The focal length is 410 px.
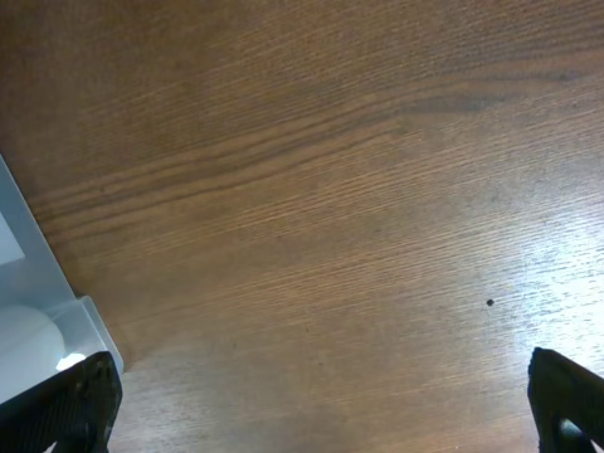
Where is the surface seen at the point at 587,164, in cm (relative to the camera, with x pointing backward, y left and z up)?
(-23.1, -16.7, 3.6)

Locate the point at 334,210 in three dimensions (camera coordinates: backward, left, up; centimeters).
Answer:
(-25.7, -2.0, 1.0)

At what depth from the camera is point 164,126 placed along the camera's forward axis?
253 millimetres

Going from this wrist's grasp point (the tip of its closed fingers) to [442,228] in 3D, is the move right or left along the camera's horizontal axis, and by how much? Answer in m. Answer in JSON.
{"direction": "right", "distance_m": 0.085}

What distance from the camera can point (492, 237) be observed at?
251mm

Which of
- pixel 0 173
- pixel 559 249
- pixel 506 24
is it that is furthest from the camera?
pixel 0 173

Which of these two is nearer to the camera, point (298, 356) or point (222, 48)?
point (222, 48)

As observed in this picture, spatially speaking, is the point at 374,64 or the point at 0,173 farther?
the point at 0,173

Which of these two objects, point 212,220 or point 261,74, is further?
point 212,220

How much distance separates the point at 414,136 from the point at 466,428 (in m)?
0.218

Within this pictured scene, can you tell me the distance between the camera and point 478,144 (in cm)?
23.5

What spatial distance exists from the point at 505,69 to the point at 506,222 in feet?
0.292

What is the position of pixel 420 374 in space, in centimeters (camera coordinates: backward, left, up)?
(-28.7, -8.5, -10.5)

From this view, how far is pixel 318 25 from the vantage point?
226mm

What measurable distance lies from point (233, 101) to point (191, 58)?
0.033 meters

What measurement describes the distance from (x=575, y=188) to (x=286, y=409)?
0.249m

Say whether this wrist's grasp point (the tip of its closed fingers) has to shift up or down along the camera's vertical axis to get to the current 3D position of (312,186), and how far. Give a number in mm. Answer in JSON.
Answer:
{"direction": "up", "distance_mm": 59}

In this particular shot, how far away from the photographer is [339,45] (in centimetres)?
22.8

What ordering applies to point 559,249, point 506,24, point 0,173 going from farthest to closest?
point 0,173, point 559,249, point 506,24

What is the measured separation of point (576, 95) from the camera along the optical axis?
22.1 cm

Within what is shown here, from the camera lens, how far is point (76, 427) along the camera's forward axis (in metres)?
0.085

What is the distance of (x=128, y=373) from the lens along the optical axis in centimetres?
31.5

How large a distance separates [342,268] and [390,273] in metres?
0.031

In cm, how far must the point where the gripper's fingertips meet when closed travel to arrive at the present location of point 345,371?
21.2

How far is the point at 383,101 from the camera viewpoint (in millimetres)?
234

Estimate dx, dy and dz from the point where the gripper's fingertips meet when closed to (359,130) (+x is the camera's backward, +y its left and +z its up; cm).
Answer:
(-14.6, -3.1, 9.1)

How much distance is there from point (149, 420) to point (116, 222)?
166 millimetres
